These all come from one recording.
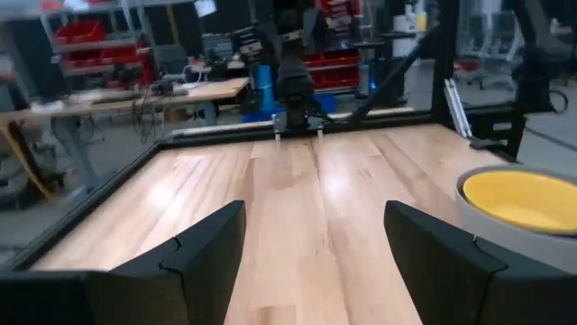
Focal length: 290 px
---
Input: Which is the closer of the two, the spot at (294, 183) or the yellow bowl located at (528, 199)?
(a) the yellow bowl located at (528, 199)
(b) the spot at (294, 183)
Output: (a)
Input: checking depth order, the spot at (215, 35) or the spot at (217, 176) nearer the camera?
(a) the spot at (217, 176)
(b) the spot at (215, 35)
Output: (a)
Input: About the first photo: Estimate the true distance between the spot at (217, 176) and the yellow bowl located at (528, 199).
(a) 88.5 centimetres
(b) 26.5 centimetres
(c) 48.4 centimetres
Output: (c)
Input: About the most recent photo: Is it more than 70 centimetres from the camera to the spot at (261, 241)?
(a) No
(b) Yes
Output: (a)
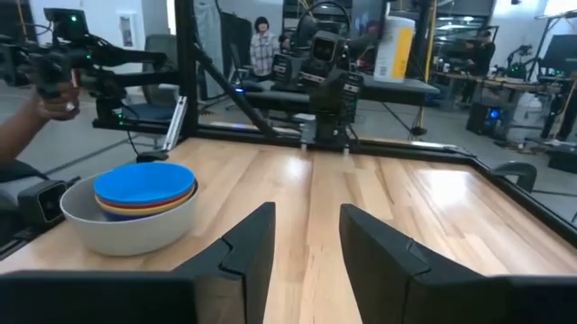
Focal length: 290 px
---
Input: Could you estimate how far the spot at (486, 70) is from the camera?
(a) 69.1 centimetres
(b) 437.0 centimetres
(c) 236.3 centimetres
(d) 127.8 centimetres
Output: (b)
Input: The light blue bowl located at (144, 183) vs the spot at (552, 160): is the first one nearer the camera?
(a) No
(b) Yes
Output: (b)
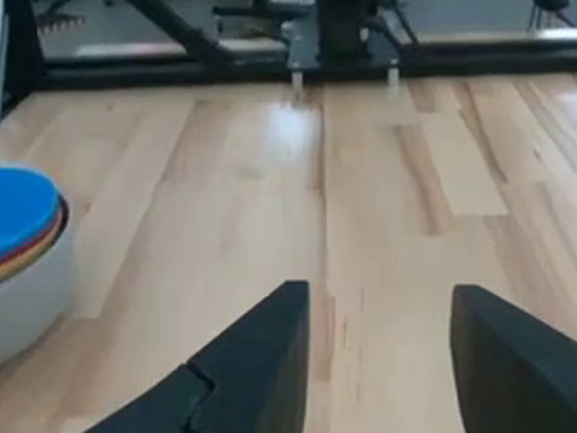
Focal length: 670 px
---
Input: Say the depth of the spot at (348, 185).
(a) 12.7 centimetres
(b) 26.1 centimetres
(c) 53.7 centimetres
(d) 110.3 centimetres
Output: (c)
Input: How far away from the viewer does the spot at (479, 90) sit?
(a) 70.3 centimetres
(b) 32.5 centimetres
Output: (a)
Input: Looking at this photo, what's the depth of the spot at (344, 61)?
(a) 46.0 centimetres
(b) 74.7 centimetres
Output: (b)
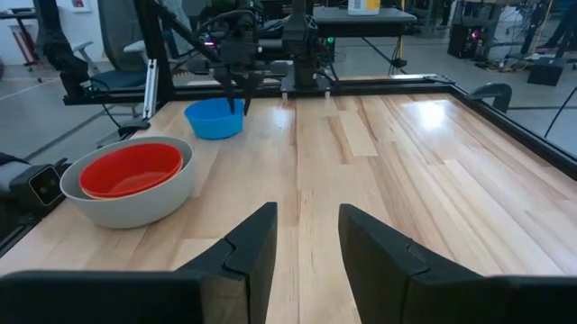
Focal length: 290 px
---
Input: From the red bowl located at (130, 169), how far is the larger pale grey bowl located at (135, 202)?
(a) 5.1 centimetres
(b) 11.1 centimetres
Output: (b)
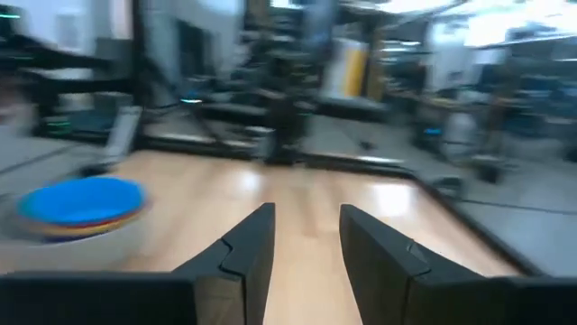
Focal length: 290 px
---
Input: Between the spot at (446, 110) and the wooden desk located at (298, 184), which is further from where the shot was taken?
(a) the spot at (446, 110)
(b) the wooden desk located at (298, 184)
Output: (a)
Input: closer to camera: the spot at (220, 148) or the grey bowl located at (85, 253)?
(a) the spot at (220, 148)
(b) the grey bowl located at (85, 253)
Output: (b)
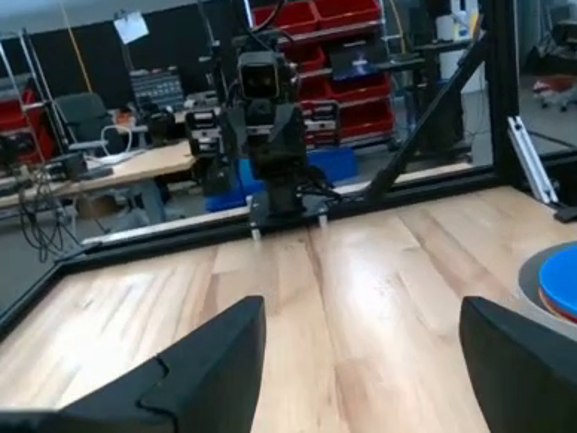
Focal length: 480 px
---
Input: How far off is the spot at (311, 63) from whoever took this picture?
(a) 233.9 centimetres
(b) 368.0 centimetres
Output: (b)
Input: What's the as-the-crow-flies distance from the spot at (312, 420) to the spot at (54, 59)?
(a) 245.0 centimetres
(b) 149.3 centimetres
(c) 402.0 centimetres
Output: (c)
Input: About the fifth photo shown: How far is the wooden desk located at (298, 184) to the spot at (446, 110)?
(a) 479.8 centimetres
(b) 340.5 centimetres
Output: (a)
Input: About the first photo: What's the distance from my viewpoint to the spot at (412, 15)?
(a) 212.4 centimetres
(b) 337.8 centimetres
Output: (b)
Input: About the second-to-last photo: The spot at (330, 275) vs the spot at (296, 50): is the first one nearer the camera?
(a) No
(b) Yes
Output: (b)
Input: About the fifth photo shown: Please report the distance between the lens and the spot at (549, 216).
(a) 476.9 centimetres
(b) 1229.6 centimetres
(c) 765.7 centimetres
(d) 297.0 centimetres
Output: (d)
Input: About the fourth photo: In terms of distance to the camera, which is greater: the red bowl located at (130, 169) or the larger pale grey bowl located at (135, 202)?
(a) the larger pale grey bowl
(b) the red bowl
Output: (b)
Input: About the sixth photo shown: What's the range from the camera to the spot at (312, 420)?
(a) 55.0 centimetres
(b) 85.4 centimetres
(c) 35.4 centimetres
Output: (c)
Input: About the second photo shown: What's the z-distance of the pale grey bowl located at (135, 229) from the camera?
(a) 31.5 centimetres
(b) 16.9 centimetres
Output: (a)
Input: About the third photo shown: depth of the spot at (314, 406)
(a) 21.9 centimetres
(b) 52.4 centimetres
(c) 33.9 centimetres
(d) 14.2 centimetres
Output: (c)
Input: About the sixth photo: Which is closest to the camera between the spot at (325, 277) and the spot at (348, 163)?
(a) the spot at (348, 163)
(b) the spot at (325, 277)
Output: (b)
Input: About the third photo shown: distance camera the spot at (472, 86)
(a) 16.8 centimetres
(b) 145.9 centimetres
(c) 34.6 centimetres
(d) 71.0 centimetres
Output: (d)
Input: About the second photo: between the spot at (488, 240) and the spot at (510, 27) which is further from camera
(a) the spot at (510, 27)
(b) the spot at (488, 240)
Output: (a)
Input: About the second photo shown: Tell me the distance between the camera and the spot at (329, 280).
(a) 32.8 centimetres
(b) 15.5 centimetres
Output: (a)
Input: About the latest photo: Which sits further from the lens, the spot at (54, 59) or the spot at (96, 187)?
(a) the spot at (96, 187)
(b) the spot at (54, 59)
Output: (b)
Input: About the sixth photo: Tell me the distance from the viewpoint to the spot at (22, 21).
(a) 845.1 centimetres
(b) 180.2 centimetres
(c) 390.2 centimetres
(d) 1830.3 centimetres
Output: (c)
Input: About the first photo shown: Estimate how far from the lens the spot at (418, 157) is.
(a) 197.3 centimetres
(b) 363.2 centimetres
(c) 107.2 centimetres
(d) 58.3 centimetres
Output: (d)
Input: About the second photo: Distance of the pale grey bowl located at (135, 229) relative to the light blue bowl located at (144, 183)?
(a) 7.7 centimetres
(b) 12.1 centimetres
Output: (b)
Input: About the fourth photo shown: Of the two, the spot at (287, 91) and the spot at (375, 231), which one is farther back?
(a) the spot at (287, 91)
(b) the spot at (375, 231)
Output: (a)
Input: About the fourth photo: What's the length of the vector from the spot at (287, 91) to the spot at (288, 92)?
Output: 0.3 centimetres.
